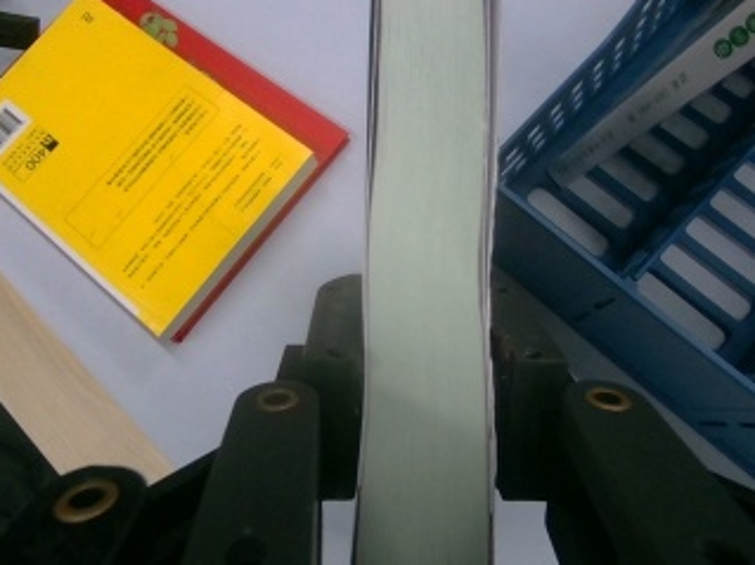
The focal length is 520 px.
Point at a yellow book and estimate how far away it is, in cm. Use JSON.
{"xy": [133, 157], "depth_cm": 33.1}
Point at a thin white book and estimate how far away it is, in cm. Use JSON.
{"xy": [424, 499], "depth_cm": 6.7}
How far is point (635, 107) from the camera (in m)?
0.228
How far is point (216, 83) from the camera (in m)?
0.357
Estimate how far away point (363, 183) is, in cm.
33.9
